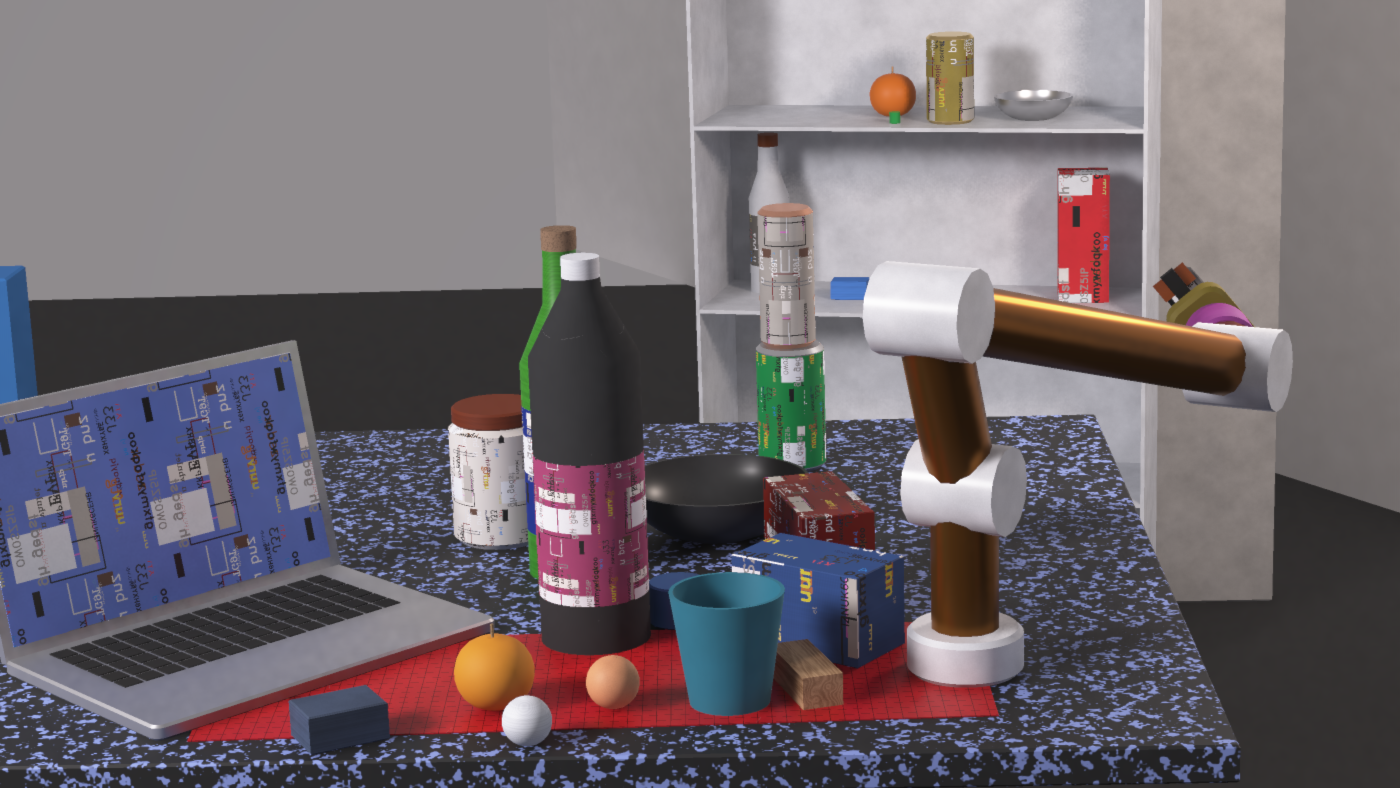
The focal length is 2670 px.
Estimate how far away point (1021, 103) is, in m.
3.672
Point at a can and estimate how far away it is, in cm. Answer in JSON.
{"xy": [792, 404], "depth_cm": 256.6}
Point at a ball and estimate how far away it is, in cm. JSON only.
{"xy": [612, 682], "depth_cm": 196.3}
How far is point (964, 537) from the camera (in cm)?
199.0
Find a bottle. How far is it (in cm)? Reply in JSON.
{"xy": [588, 471], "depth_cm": 206.3}
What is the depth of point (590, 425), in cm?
205.4
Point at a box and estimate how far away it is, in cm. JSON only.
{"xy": [833, 595], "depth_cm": 205.0}
